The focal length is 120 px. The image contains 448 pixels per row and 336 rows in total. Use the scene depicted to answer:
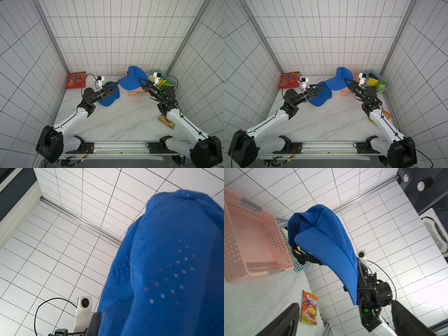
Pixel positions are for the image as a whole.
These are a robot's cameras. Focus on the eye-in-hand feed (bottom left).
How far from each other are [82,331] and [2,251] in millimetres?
749

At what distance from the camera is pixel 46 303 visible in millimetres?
690

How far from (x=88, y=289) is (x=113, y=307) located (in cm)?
73.0

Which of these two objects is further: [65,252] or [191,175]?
[65,252]

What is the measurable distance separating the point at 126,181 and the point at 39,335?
0.84m

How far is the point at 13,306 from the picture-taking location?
640mm

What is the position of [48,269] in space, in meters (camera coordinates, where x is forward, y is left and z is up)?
(0.744, 0.400, -0.103)

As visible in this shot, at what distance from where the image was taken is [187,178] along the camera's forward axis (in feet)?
1.35

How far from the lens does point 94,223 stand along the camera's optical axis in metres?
0.88

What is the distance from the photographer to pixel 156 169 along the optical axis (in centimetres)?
42.1

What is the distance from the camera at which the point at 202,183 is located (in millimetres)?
409

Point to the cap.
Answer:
(188,281)

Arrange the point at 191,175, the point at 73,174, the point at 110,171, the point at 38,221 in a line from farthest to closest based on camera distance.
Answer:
the point at 38,221 > the point at 73,174 > the point at 110,171 > the point at 191,175

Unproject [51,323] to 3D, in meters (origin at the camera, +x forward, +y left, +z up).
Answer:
(0.673, 0.342, -0.376)

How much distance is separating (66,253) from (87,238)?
0.18 meters

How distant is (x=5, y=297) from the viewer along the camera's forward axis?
639 mm

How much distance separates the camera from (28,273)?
0.70 m
